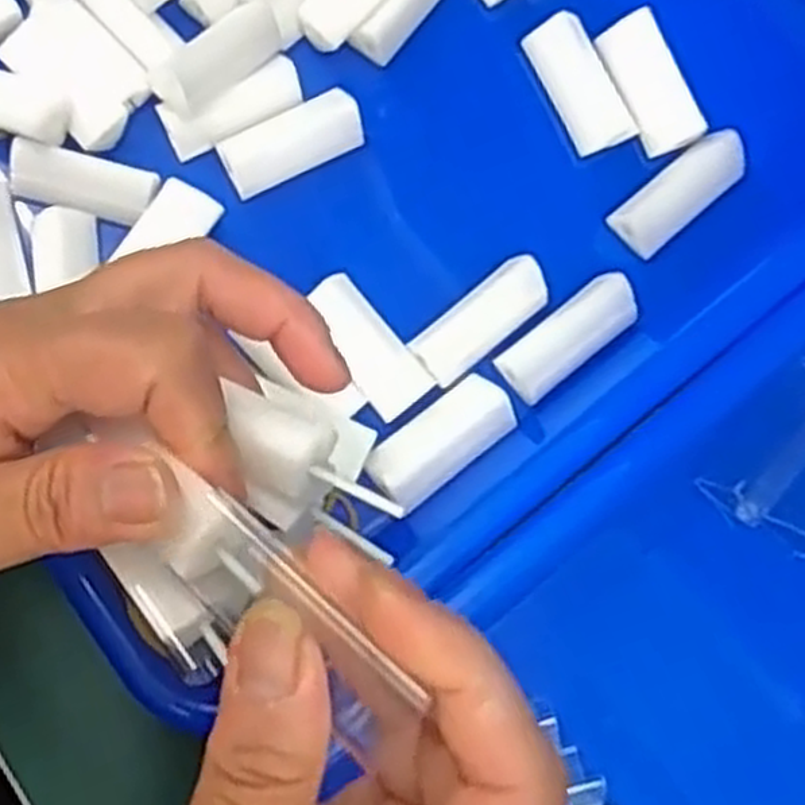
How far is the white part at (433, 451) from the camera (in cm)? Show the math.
Edges: (380, 488), (505, 390)
Real span ~ 4.7 cm
Span in pixels = sqrt((505 - 380)**2 + (488 - 390)**2) = 159 px
Focal length ~ 1010 px
Distance from the camera = focal length * real span / span in pixels = 1010 * 4.7 / 159 = 29.9 cm
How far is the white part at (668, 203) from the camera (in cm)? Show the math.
Edges: (623, 242), (741, 140)
Real span ~ 5.1 cm
Span in pixels = sqrt((741 - 623)**2 + (242 - 140)**2) = 156 px
Distance from the camera = focal length * real span / span in pixels = 1010 * 5.1 / 156 = 33.0 cm
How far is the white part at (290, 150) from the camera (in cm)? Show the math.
Edges: (227, 175), (359, 111)
Real span ~ 4.8 cm
Span in pixels = sqrt((359 - 227)**2 + (175 - 111)**2) = 147 px
Distance from the camera = focal length * real span / span in pixels = 1010 * 4.8 / 147 = 33.0 cm
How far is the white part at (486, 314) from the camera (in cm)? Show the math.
Edges: (425, 368), (541, 269)
Real span ~ 4.7 cm
Span in pixels = sqrt((541 - 425)**2 + (368 - 269)**2) = 153 px
Distance from the camera = focal length * real span / span in pixels = 1010 * 4.7 / 153 = 31.0 cm
